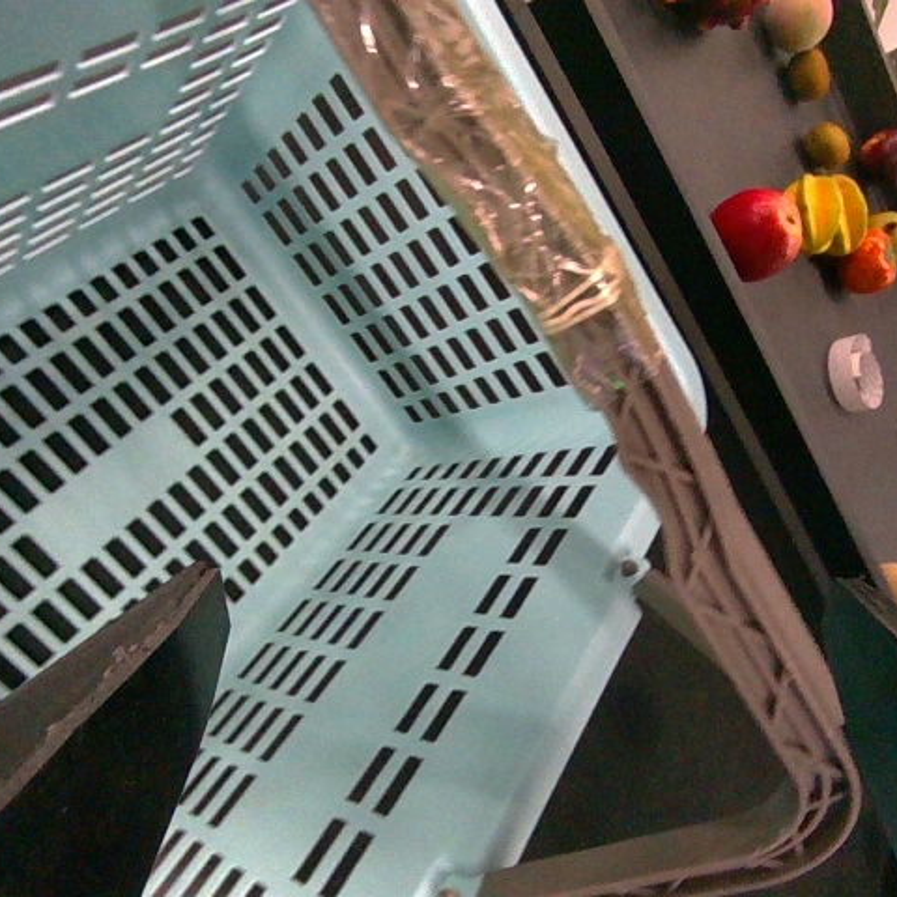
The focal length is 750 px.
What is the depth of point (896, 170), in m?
1.14
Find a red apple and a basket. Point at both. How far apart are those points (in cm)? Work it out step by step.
Red apple: pixel (759, 223), depth ≈ 78.7 cm
Basket: pixel (178, 322), depth ≈ 40.1 cm
Difference across the image ≈ 50.5 cm
Depth difference = 78.7 - 40.1 = 38.6 cm
Distance = √(difference across the image² + depth difference²) = √(50.5² + 38.6²) = 63.6 cm
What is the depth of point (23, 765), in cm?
6.5
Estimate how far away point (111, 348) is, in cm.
37.5
